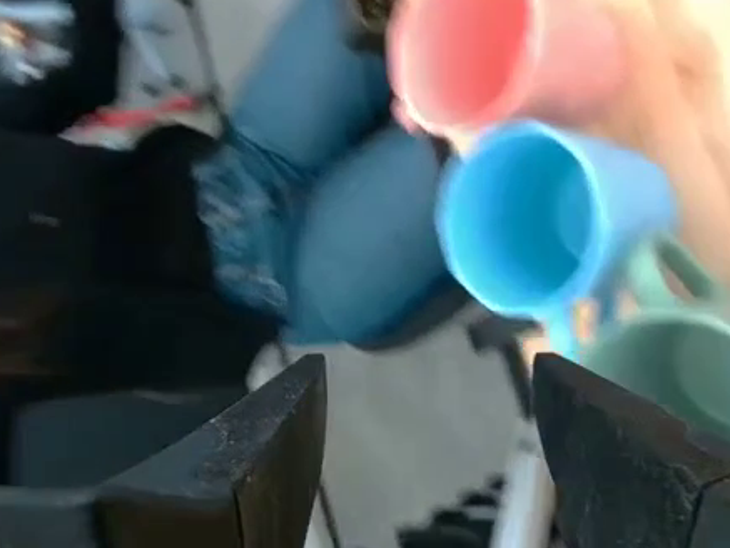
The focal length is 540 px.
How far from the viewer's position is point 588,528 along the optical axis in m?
0.082

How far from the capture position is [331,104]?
25.30 inches

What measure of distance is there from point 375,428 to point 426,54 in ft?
4.075

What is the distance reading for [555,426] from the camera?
0.304 ft

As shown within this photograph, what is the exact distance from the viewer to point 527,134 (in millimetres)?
226

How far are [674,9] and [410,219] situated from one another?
0.995 feet

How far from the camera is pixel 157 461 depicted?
2.51 inches

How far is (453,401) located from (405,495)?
33.0cm

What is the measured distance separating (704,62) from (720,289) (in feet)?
0.354

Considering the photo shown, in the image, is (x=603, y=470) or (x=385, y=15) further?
(x=385, y=15)

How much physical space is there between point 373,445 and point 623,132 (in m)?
1.255

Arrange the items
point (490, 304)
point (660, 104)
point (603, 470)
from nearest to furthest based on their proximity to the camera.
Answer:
point (603, 470)
point (490, 304)
point (660, 104)

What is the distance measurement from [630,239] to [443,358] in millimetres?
995

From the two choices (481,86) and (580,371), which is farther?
(481,86)

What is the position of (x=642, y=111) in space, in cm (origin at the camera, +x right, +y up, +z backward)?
(14.3, 8.4, -27.2)

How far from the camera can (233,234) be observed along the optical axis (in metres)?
0.665

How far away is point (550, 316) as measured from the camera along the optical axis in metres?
0.225

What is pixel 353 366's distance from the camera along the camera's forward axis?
143.8 cm

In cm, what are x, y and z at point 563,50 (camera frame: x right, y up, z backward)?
(9.0, 10.1, -24.1)

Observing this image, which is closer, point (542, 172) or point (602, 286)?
point (602, 286)

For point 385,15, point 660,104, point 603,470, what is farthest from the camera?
point 385,15

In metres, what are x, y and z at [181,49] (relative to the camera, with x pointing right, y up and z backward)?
(-0.698, 0.856, -2.090)

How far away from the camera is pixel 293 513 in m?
0.080
